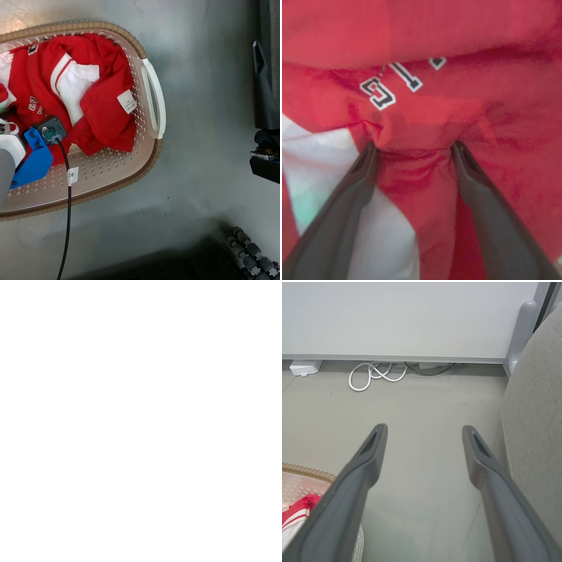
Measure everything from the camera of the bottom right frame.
depth of the spot at x=353, y=467
Give it in inches. Round it. Answer in JSON. -> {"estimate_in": 3}
The spot at x=460, y=461: more than 10 inches from the lens or not? Answer in JSON. -> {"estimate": true}
I'd like the distance from the camera to the spot at x=510, y=357. Give it in inches. Round it. Answer in JSON. -> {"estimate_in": 22}
For the spot at x=560, y=296 and the spot at x=350, y=341, which is farther from the camera? Answer in JSON. -> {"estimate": "spot at x=350, y=341"}
